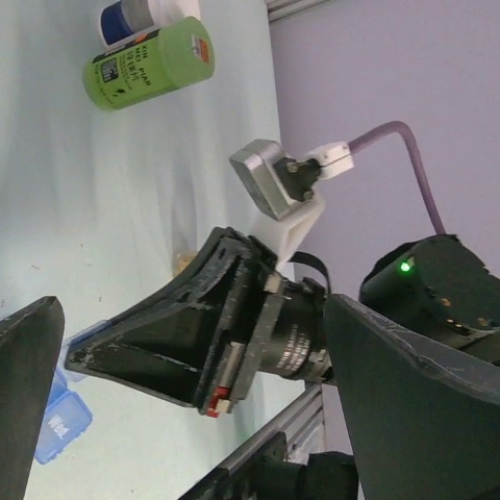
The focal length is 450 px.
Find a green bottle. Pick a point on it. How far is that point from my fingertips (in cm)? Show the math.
Where the fingertips would meet: at (193, 308), depth ≈ 14.9 cm
Green bottle: at (166, 61), depth ≈ 35.1 cm
Ahead = object depth − fingertip depth = 35.1 − 14.9 = 20.2 cm
Right of the fingertips ≈ -2.3 cm
Down from the fingertips ≈ -16.7 cm
Distance = √(ahead² + right² + down²) = √(20.2² + (-2.3)² + (-16.7)²) = 26.3 cm
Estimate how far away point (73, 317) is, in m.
0.359
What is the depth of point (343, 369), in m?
0.125
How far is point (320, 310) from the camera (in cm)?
27.3
